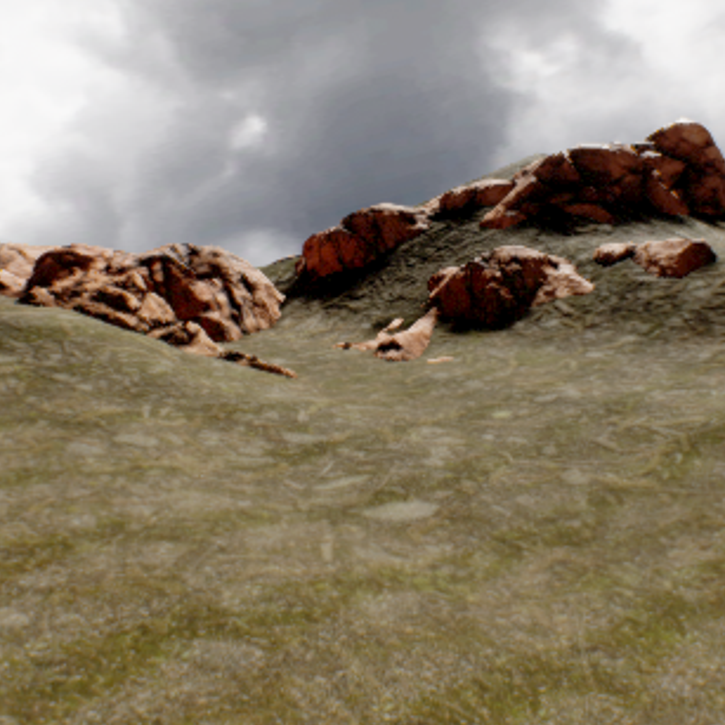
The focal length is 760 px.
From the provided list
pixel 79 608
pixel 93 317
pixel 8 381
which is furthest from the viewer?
pixel 93 317

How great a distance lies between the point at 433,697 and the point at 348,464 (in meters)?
8.81

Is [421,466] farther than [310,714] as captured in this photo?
Yes

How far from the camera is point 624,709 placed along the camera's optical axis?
9989 millimetres

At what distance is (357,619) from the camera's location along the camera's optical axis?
38.8ft

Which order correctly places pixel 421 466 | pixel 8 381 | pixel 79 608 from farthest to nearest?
pixel 8 381, pixel 421 466, pixel 79 608

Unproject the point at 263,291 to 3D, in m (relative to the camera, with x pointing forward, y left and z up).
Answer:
(41.44, 5.29, 4.09)

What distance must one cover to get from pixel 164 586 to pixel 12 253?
65.7 metres

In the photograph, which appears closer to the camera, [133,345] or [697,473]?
[697,473]

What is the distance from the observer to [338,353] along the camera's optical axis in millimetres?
32611

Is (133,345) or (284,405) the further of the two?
(133,345)

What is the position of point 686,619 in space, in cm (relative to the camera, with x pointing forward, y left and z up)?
(1197, -488, -373)

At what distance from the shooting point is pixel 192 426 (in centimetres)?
2024

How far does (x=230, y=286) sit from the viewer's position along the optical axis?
39163 mm

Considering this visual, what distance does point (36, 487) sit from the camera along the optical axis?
15.6 metres

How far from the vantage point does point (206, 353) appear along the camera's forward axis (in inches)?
1112

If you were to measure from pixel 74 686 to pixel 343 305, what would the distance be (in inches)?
1226

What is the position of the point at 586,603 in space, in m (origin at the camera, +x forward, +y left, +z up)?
(12.64, -3.57, -3.65)

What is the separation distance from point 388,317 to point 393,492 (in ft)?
66.3

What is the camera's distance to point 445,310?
34.3 meters

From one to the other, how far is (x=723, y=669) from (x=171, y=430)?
13313 millimetres

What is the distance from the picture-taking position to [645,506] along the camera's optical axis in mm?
15671

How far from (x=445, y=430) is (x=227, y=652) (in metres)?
11.0
